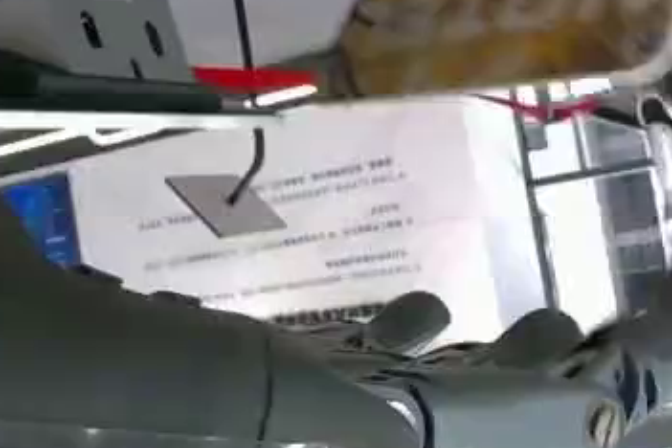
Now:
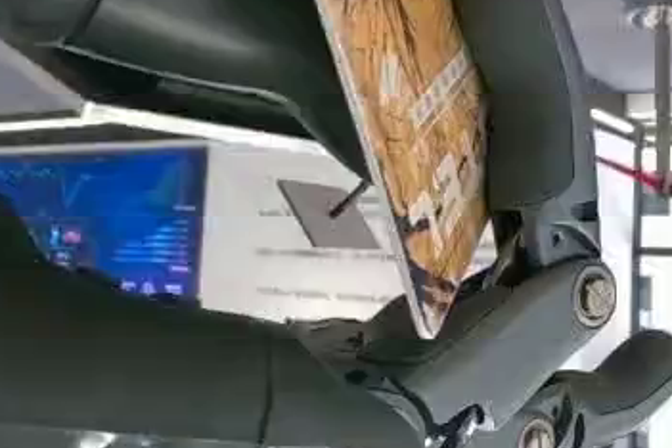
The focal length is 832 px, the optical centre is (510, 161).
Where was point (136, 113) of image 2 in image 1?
[18, 114]
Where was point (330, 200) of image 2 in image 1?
[224, 188]
